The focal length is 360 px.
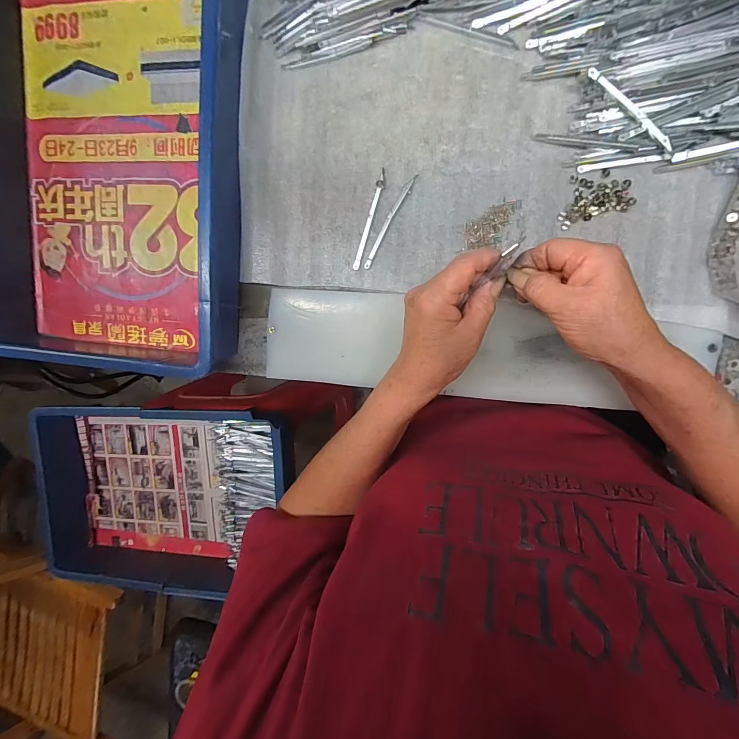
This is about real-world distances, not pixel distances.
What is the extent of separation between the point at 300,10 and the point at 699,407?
1.482 feet

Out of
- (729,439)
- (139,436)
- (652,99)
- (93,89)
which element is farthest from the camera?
(139,436)

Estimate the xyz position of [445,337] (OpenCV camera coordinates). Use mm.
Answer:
(54, -23, 257)

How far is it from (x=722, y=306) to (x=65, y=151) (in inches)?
25.41

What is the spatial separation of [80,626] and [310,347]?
93.8cm

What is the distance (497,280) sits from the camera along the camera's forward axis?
27.6 centimetres

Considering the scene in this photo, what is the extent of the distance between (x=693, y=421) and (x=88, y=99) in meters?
0.609

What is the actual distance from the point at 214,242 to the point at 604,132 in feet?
1.116

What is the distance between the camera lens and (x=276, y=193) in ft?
1.175

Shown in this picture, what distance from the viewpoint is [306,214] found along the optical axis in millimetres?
363

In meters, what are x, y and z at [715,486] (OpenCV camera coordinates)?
(0.236, 0.080, 0.247)

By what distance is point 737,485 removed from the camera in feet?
0.776

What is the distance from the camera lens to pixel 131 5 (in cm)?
35.4

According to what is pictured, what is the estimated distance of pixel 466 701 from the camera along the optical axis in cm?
15.2

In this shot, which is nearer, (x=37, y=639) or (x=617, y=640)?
(x=617, y=640)

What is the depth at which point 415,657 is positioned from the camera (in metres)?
0.168

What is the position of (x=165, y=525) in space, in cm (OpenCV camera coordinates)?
(-34.7, 26.4, 61.4)

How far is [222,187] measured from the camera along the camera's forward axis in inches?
12.63

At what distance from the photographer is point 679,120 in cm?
28.6

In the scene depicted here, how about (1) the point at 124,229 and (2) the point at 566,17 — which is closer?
(2) the point at 566,17

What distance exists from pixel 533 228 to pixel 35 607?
1281 millimetres

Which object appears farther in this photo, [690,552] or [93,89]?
[93,89]

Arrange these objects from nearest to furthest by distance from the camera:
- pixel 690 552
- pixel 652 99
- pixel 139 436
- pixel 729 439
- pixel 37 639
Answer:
pixel 690 552
pixel 729 439
pixel 652 99
pixel 139 436
pixel 37 639
